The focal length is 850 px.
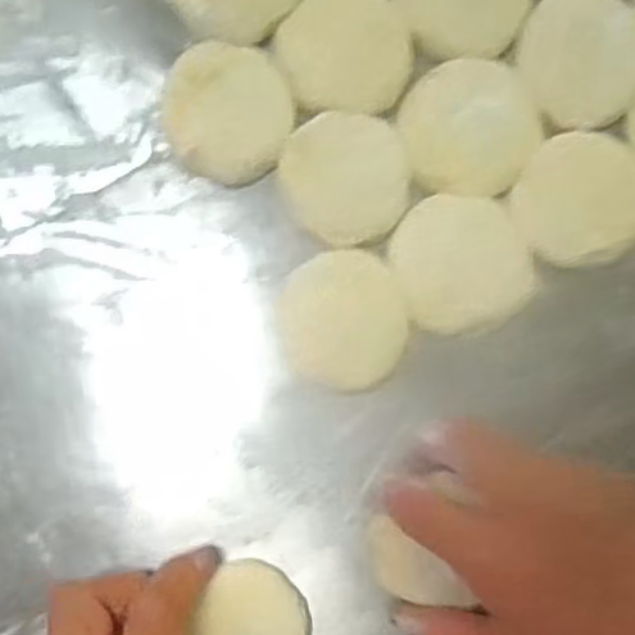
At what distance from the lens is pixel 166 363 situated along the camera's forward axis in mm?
389

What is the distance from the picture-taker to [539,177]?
39.0 cm

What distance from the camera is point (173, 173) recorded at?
1.303 ft

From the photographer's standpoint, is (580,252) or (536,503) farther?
(580,252)

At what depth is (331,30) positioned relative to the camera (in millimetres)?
390

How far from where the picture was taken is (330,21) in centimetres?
39.0

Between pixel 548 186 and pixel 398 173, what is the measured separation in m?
0.066

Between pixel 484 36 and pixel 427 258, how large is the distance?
10.2 centimetres

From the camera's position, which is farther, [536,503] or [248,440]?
[248,440]

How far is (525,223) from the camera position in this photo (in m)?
0.388

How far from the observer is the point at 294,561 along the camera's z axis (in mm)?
383

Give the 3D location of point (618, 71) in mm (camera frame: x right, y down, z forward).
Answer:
(132, -106, 393)

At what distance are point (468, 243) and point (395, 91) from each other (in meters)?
0.074

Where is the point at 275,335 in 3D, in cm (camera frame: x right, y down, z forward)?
(-2.0, 0.9, 39.1)

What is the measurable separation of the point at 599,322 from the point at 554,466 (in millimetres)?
97

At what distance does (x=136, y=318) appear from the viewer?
1.278 feet

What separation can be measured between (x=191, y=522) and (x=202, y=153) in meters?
0.168

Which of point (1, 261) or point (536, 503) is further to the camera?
point (1, 261)

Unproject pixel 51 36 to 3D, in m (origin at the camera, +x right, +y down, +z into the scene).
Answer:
(-0.123, -0.128, 0.402)

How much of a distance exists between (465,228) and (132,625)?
22.3 centimetres

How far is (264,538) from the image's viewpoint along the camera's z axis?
38.4cm
